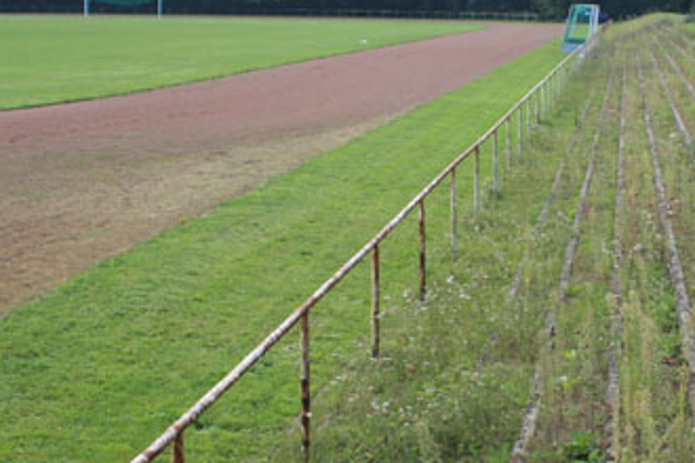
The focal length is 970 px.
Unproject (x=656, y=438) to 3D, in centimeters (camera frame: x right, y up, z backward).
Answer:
(176, -119, -539)

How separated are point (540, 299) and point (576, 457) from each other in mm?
3176

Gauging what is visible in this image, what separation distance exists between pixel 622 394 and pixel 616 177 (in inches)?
333

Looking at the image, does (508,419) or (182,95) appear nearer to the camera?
(508,419)

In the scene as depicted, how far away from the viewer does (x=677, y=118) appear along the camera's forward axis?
18839 mm

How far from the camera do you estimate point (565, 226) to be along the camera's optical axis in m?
11.6

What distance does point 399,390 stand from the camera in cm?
711

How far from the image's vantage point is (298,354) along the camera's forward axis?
824cm

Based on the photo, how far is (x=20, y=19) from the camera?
74.8 m

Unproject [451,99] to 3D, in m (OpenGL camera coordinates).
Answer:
(2.82, 3.56, -25.91)

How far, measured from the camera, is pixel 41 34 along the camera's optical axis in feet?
175

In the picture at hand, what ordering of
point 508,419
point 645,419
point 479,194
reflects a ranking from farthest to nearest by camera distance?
point 479,194
point 508,419
point 645,419

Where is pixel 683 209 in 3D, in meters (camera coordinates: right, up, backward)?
(4.12, 0.27, -11.50)

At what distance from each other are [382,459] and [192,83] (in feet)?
78.2

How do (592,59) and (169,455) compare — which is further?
(592,59)

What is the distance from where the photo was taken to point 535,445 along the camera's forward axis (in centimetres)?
609

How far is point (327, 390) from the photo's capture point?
7.23 metres

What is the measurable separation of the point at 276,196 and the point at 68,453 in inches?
307

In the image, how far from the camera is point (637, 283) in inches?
352

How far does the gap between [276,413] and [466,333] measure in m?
1.90

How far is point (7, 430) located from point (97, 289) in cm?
312

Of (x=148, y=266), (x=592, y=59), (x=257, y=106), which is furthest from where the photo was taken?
(x=592, y=59)
